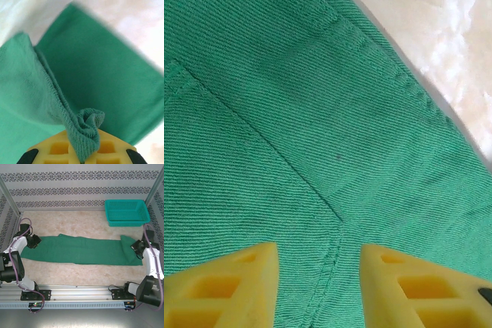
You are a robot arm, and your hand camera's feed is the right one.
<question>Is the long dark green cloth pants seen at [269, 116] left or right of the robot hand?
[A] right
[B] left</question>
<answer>B</answer>
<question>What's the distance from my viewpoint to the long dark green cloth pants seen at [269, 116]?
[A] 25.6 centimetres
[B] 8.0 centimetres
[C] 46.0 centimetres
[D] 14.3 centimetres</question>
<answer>D</answer>
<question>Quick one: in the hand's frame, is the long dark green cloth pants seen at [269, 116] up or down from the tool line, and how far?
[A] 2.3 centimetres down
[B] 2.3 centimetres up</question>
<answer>B</answer>
